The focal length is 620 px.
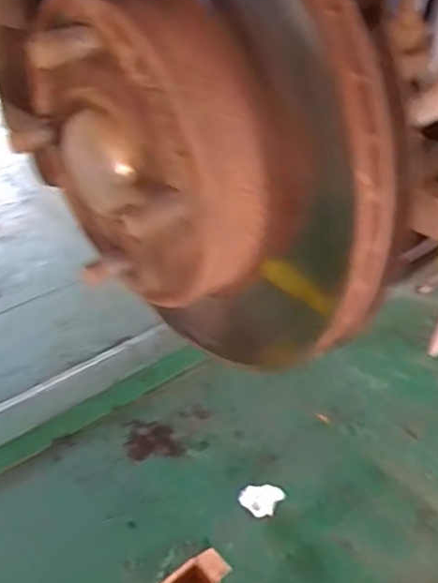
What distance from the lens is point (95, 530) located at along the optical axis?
1.667 metres

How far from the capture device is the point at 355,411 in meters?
1.964

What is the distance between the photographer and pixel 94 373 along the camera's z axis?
206.3cm

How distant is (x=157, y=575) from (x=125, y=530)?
0.493 ft

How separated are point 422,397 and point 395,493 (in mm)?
386

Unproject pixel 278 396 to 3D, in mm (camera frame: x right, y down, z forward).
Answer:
(194, 346, 2013)

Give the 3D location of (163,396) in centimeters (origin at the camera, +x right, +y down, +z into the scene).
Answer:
(-17.9, 34.5, 202.6)

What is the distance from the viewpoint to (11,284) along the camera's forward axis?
7.787ft

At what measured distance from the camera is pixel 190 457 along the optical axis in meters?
1.872

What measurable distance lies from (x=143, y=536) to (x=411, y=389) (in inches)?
38.58

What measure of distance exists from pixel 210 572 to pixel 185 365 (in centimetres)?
74.5

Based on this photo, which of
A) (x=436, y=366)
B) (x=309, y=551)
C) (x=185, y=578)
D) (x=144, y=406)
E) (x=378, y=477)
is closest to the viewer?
(x=185, y=578)

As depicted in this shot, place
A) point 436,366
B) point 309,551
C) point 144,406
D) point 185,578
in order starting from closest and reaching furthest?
point 185,578, point 309,551, point 144,406, point 436,366

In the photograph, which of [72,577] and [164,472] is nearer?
[72,577]

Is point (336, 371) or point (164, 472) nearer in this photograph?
point (164, 472)

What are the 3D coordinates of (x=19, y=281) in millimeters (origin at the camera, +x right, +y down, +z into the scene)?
(-760, -36, 2400)

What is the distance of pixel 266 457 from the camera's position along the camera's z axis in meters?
1.868

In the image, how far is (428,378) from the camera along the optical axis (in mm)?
2253

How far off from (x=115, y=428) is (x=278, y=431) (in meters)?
0.504

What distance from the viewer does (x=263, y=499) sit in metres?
1.730

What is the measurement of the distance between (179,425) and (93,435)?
265 mm

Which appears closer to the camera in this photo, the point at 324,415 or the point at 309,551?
the point at 309,551

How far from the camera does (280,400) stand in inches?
78.99
